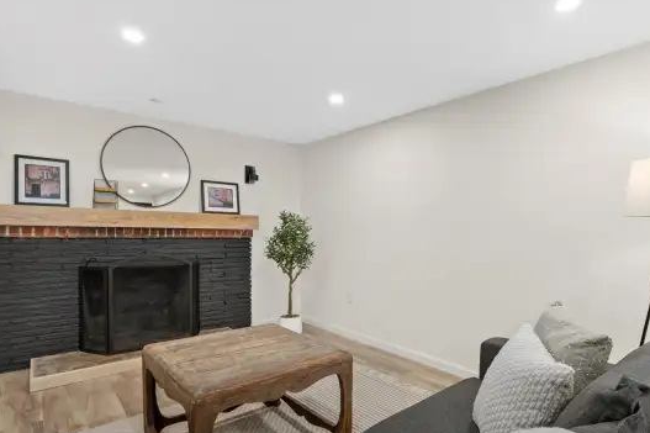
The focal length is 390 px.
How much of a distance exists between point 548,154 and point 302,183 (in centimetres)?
306

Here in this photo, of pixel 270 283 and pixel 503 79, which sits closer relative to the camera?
pixel 503 79

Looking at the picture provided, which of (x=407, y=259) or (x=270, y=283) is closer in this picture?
(x=407, y=259)

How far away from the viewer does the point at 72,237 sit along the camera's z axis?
351 centimetres

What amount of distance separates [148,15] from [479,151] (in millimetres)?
2374

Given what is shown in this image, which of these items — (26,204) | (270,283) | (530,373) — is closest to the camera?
(530,373)

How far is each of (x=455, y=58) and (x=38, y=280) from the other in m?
3.70

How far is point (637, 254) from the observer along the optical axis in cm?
211

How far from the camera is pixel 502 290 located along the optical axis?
9.15 feet

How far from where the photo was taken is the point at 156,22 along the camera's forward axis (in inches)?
84.8

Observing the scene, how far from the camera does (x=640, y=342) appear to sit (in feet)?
6.44

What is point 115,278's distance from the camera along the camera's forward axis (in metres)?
3.58

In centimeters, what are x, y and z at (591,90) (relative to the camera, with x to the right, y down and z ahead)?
(169, -80, 235)

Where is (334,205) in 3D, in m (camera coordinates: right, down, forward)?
(0.13, -0.12, 4.47)

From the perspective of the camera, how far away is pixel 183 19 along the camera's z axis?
6.90ft

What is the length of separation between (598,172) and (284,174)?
11.3 ft

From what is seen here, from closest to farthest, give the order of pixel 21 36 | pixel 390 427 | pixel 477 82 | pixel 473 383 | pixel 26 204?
1. pixel 390 427
2. pixel 473 383
3. pixel 21 36
4. pixel 477 82
5. pixel 26 204

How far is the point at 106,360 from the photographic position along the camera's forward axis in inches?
128

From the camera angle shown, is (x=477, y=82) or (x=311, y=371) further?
(x=477, y=82)

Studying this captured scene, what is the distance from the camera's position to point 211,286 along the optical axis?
425 cm

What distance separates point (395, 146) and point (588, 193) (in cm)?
179

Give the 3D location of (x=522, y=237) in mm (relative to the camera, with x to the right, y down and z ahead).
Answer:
(1434, 153, 2695)

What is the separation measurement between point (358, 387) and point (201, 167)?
9.17 ft
